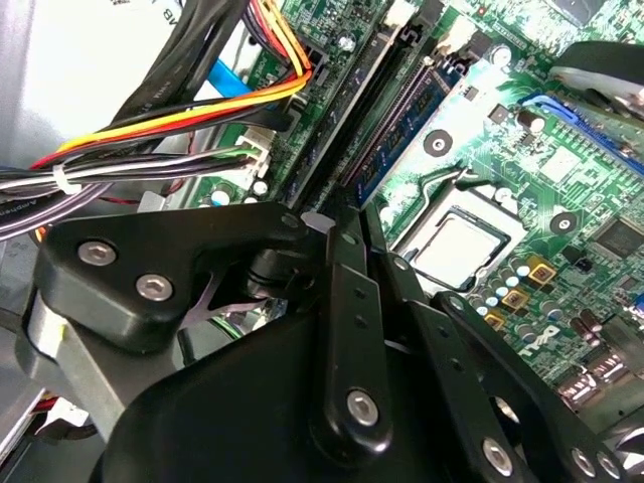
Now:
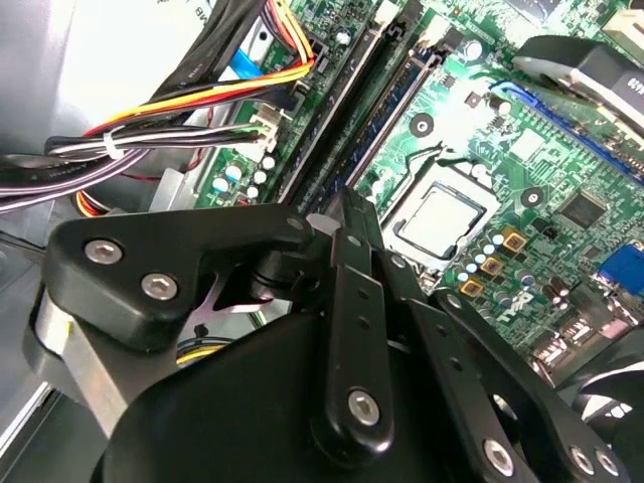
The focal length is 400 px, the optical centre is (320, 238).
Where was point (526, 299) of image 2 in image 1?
[552, 332]
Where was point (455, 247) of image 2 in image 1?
[473, 278]
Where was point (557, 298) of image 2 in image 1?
[589, 334]
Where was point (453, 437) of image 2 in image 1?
on the gripper
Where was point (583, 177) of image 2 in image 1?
[623, 201]
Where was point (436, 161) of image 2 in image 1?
[454, 184]
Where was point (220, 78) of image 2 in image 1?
[197, 97]
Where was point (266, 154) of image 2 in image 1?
[256, 179]
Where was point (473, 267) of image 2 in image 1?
[494, 300]
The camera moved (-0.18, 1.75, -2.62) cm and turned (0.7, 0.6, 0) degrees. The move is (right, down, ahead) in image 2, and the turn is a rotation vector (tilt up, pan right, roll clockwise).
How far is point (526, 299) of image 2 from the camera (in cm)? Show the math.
Same point in image 1: (552, 332)
Lens distortion: small
Without the rotation = (552, 332) rotated by (-0.7, -0.6, 0) degrees = (547, 337)
Disparity in y = 337 - 299 = 38 px
Pixels from centre = 337 - 238 = 99 px
Depth = (focal length * move down - pixels from centre * move ahead) / disparity = (400 * 1.75 - 99 * (-2.62)) / 38 = (700 - (-259.38)) / 38 = 959.38 / 38 = 25.2 cm
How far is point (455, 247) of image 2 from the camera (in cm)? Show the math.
Same point in image 1: (473, 278)
Lens distortion: small
Without the rotation = (473, 278) rotated by (-0.7, -0.6, 0) degrees = (468, 283)
Disparity in y = 283 - 247 = 36 px
Pixels from centre = 283 - 238 = 45 px
Depth = (focal length * move down - pixels from centre * move ahead) / disparity = (400 * 1.75 - 45 * (-2.62)) / 36 = (700 - (-117.9)) / 36 = 817.9 / 36 = 22.7 cm
